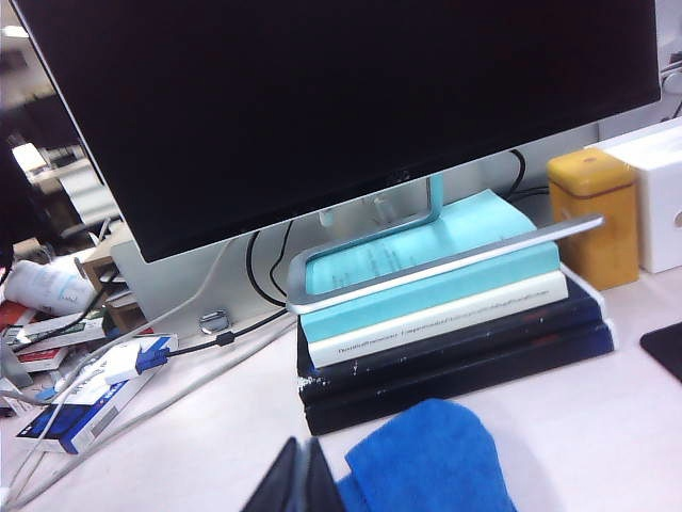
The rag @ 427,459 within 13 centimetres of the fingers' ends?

no

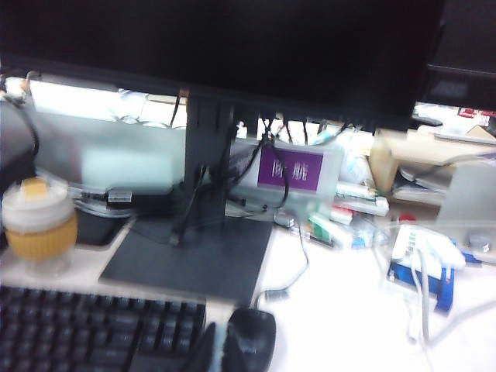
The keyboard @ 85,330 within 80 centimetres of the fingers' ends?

yes

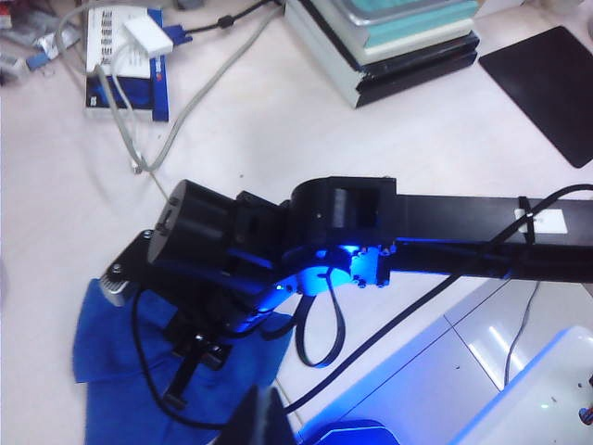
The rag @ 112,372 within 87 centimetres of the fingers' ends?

yes

